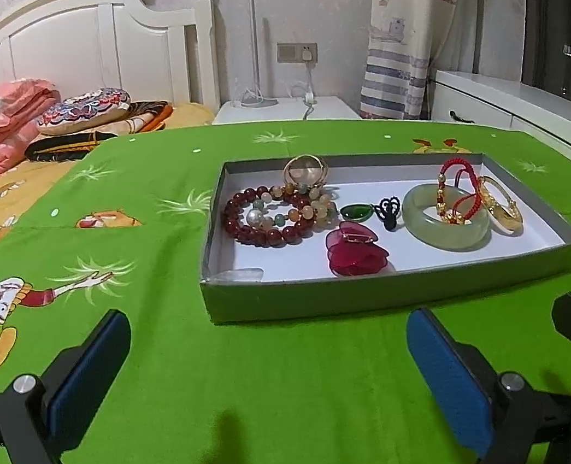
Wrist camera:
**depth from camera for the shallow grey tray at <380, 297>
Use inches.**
7.6 in, roughly.

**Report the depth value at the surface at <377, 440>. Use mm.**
The surface at <377, 440> sits about 133 mm away.

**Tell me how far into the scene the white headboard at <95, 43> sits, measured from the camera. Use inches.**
Maybe 45.9 in.

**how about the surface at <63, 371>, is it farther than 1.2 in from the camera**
yes

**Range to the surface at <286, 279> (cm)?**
About 22.5 cm.

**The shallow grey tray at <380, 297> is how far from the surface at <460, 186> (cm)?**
I'd say 21.5 cm.

